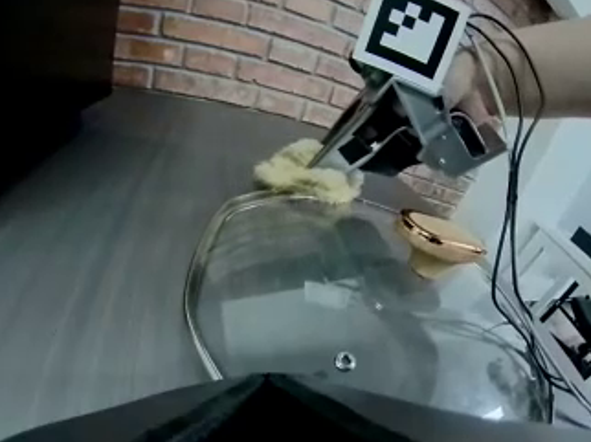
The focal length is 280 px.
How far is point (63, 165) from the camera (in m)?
0.23
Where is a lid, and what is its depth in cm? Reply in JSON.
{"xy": [351, 301], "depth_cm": 18.9}
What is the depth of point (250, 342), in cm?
14.4
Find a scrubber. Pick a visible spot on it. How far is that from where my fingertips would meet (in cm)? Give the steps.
Where the fingertips would meet: at (282, 365), depth ≈ 11.0 cm
Scrubber: at (301, 173), depth ≈ 25.8 cm
Forward = object depth - fingertip depth = 25.8 - 11.0 = 14.8 cm
Right of the fingertips ≈ 2.9 cm
Down from the fingertips ≈ -11.5 cm
Total distance = √(forward² + right² + down²) = √(14.8² + 2.9² + (-11.5)²) = 19.0 cm
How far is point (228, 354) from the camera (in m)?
0.13
